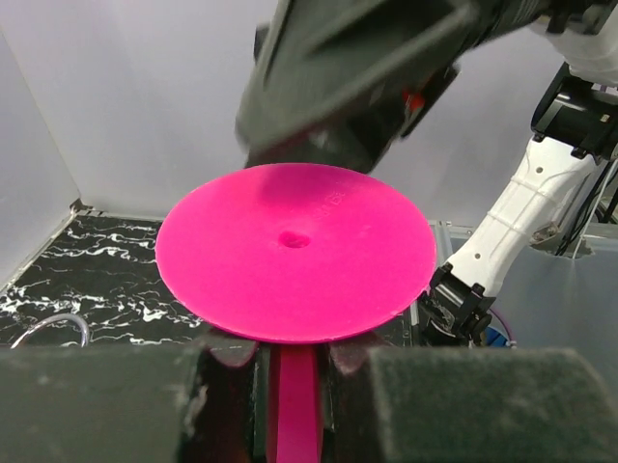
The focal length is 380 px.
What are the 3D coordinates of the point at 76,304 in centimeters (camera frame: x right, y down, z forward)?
(-38.8, 12.1, 64.5)

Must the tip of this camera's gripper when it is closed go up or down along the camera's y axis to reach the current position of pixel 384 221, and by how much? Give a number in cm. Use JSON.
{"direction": "up", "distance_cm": 2.2}

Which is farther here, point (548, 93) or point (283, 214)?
point (548, 93)

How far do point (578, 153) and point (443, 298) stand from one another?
22.0 cm

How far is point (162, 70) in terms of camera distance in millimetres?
639

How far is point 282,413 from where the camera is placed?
0.08 m

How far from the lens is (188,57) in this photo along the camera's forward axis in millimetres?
616

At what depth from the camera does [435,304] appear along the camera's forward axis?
49.1cm

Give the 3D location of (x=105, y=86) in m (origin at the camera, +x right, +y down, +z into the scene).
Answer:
(-0.357, -0.269, 0.681)

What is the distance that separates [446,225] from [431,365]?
2.608 ft

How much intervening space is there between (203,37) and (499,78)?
46.6 cm

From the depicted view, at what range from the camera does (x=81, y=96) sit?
707 mm

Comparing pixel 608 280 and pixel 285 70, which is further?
pixel 608 280

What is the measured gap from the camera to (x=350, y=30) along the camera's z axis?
118 millimetres

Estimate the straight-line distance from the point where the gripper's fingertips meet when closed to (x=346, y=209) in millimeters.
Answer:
48

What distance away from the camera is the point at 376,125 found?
18.0cm

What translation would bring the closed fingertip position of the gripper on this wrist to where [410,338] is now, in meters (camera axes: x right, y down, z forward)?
(0.169, 0.141, 0.431)

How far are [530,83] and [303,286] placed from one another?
0.65 metres

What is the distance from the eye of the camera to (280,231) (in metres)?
0.10

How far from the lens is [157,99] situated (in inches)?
26.72

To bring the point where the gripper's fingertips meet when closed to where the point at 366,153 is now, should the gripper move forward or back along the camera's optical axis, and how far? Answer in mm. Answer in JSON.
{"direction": "forward", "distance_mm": 43}

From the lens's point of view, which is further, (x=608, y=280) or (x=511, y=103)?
(x=608, y=280)

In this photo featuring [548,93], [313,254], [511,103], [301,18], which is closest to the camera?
[313,254]

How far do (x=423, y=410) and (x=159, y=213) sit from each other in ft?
2.97

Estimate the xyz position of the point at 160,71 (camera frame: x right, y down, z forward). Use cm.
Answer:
(-24.1, -27.7, 64.1)

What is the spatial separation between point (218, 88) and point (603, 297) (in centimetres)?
74.3

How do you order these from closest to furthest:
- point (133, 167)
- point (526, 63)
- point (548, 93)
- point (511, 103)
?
point (548, 93) → point (526, 63) → point (511, 103) → point (133, 167)
